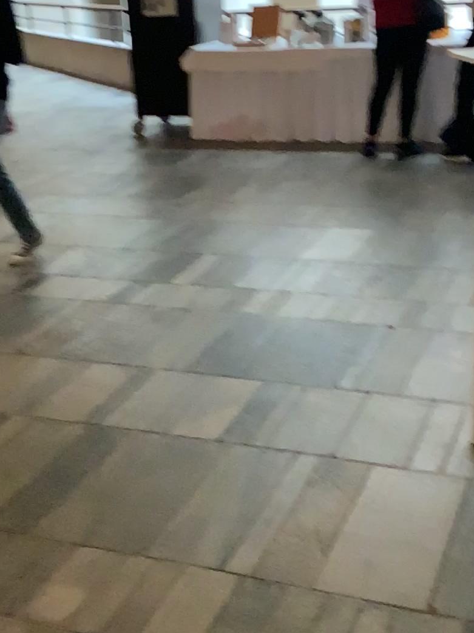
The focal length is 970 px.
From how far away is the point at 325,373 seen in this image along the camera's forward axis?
349 centimetres

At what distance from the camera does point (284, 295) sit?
168 inches

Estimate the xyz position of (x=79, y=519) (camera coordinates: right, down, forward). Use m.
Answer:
(-0.44, 0.56, 2.74)

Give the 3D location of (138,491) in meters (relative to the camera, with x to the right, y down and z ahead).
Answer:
(-0.29, 0.50, 2.85)

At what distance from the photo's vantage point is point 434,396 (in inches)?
129

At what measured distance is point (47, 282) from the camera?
182 inches

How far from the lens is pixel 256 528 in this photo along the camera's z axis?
265 centimetres

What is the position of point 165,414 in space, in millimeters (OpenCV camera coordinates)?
(-239, 326, 3291)

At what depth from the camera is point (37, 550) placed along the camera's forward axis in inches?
103

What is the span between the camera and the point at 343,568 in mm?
2461

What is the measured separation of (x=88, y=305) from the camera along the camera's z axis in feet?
14.2

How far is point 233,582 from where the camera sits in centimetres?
244
